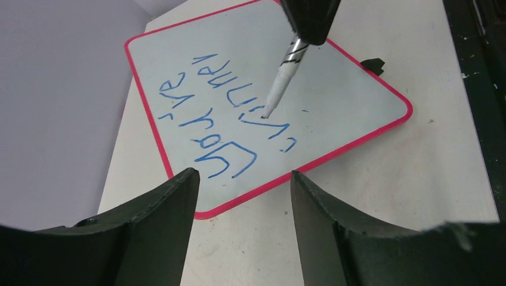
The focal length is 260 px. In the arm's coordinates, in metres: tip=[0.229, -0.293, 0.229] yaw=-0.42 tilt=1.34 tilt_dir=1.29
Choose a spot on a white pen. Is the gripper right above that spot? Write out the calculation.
White pen: pixel (298, 47)
Where the gripper would land: (338, 220)
Offset right in the image ≈ 0.045 m (measured parallel to the ground, though from here the point appears left of the landing spot)
Offset up in the image ≈ 0.059 m
Image right, in the arm's axes = (cos(yaw), sin(yaw)) = (cos(-0.42), sin(-0.42)) = (0.913, -0.408)
Image up, in the arm's axes = (-sin(yaw), cos(yaw)) = (0.408, 0.913)
Move = offset right · image right + offset up · image up = 0.045 · (0.913, -0.408) + 0.059 · (0.408, 0.913) = (0.065, 0.036) m
Goal = tip + move = (0.229, -0.293) + (0.065, 0.036) = (0.294, -0.257) m
Distance to move = √(0.065² + 0.036²) = 0.074 m
Lined up (within 0.02 m)? 0.074 ≥ 0.02, so no
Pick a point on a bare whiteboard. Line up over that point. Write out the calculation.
Bare whiteboard: pixel (204, 61)
Where the gripper would land: (338, 220)
Offset right in the image ≈ -0.129 m
Offset up in the image ≈ 0.214 m
Image right, in the arm's axes = (cos(yaw), sin(yaw)) = (cos(-0.42), sin(-0.42)) = (0.913, -0.408)
Image up, in the arm's axes = (-sin(yaw), cos(yaw)) = (0.408, 0.913)
Move = offset right · image right + offset up · image up = -0.129 · (0.913, -0.408) + 0.214 · (0.408, 0.913) = (-0.030, 0.248) m
Goal = tip + move = (0.229, -0.293) + (-0.030, 0.248) = (0.199, -0.045) m
Distance to move = √((-0.030)² + 0.248²) = 0.250 m
Lined up already (within 0.02 m)? 0.250 ≥ 0.02, so no
